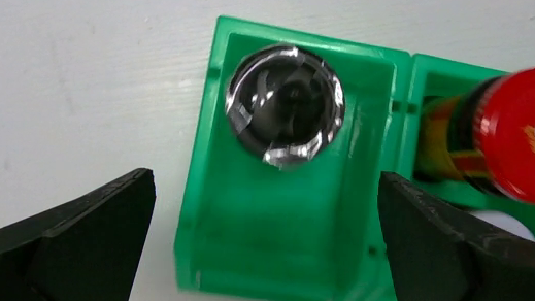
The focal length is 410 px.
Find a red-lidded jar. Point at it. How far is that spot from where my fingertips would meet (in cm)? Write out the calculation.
Where the fingertips would meet: at (264, 178), depth ≈ 14.9 cm
Red-lidded jar: at (526, 136), depth ≈ 18.8 cm
Ahead = object depth - fingertip depth = 18.8 - 14.9 = 3.9 cm
Right of the fingertips ≈ 12.1 cm
Down from the fingertips ≈ -1.5 cm
Total distance = √(ahead² + right² + down²) = √(3.9² + 12.1² + (-1.5)²) = 12.8 cm
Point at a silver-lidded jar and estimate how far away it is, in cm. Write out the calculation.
Pixel: (285, 105)
Edges: (241, 61), (326, 145)
Apparent span = √((326 - 241)² + (145 - 61)²) = 120 px
Physical span ≈ 6.1 cm
Depth = focal length × physical span / apparent span = 410 × 6.1 / 120 = 20.8 cm
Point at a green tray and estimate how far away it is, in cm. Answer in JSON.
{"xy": [267, 232], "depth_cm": 31.2}
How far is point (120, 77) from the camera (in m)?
0.311
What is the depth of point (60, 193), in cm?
30.4
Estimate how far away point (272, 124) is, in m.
0.203
